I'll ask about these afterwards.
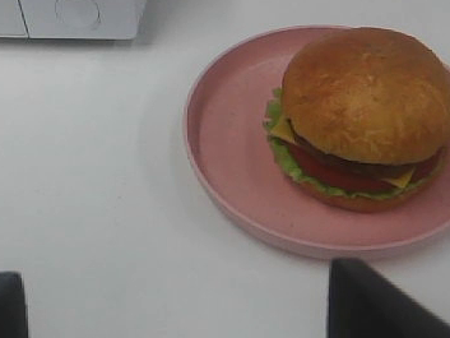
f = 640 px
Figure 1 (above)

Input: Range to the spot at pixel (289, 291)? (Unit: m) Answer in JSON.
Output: {"estimate_m": 0.398}
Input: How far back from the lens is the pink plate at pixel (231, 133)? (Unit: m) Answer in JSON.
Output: {"estimate_m": 0.470}
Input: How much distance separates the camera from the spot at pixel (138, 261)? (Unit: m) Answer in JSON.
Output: {"estimate_m": 0.407}
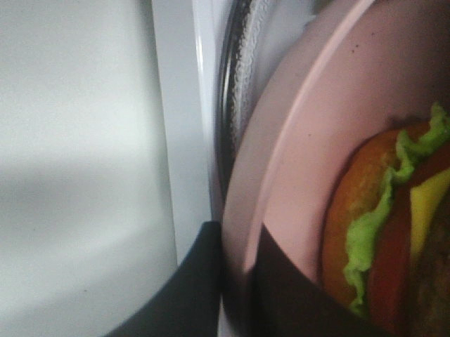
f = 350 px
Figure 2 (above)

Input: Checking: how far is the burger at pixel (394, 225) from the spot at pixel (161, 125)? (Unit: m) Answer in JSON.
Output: {"estimate_m": 0.105}
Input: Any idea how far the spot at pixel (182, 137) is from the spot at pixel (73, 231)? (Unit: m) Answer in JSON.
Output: {"estimate_m": 0.059}
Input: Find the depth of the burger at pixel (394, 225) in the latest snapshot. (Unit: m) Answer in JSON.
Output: {"estimate_m": 0.121}
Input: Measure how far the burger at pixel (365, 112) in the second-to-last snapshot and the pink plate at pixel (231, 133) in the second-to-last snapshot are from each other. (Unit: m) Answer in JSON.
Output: {"estimate_m": 0.125}
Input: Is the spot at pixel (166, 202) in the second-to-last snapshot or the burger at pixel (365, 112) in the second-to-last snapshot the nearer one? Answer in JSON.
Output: {"estimate": "burger at pixel (365, 112) in the second-to-last snapshot"}
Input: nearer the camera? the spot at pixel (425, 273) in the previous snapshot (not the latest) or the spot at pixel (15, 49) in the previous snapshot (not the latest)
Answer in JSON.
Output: {"estimate": "spot at pixel (425, 273) in the previous snapshot (not the latest)"}
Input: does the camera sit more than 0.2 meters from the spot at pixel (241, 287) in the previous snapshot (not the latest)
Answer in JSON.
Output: {"estimate": true}
